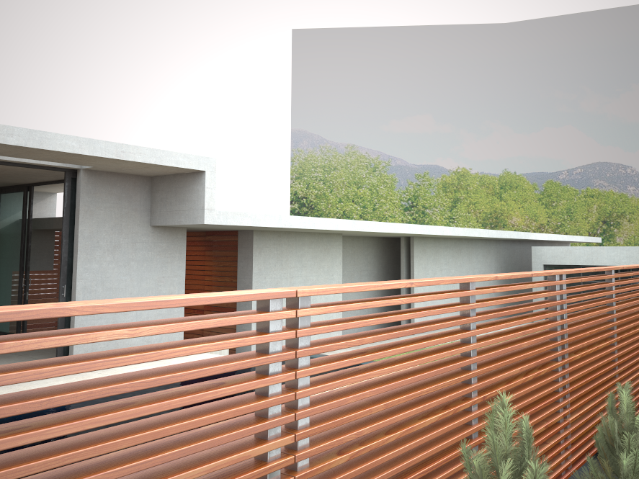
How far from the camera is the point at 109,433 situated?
2144 mm

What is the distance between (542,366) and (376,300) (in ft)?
8.68

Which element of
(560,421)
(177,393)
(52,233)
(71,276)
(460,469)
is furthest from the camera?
(52,233)

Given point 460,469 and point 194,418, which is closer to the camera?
point 194,418

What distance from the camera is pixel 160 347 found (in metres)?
2.27

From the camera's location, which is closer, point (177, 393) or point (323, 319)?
point (177, 393)

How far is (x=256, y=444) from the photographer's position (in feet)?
8.58

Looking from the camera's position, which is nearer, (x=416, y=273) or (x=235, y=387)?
(x=235, y=387)

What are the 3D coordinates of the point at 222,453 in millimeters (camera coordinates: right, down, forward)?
(-365, 808, 2499)

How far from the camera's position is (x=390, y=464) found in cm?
343

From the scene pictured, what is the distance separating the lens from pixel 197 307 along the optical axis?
15633 millimetres

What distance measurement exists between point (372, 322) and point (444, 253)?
722 inches

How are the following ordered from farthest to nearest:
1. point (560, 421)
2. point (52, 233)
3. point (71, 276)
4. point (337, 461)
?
point (52, 233), point (71, 276), point (560, 421), point (337, 461)

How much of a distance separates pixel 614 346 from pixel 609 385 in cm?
53

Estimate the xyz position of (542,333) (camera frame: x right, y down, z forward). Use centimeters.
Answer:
(188, 78, 539)

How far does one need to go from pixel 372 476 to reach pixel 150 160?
25.7 feet

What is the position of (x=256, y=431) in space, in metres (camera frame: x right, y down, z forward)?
(-0.24, 0.75, 2.56)

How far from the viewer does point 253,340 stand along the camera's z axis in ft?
8.38

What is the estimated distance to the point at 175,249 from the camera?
40.7 feet

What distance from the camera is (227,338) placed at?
98.9 inches

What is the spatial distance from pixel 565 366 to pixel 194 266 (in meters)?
11.3

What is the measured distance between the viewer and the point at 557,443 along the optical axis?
17.5 feet

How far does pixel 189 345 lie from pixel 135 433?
0.33 m
